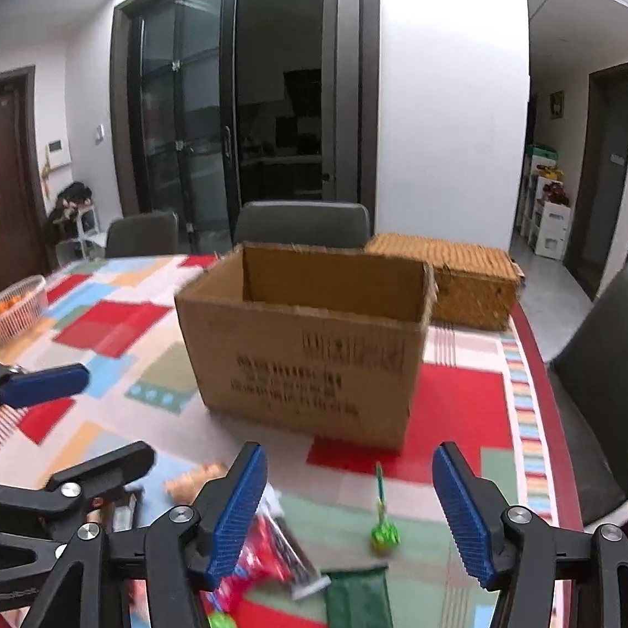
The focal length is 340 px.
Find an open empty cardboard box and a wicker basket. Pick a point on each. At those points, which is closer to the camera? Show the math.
Open empty cardboard box: at (311, 340), depth ≈ 26.8 cm
Wicker basket: at (471, 285), depth ≈ 48.9 cm
Compare the depths: 26.8 < 48.9
Answer: open empty cardboard box
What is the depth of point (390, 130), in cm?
114.1
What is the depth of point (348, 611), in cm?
20.0
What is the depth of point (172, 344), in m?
0.48
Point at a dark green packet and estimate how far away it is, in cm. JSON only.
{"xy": [361, 617], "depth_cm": 19.5}
